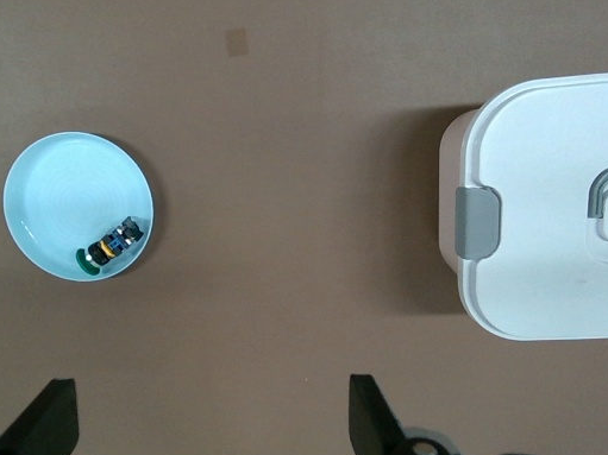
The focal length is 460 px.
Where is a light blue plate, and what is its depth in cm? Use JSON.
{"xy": [73, 185], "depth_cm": 56.7}
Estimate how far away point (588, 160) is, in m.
0.389
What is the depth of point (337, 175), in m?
0.553
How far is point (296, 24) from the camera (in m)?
0.521
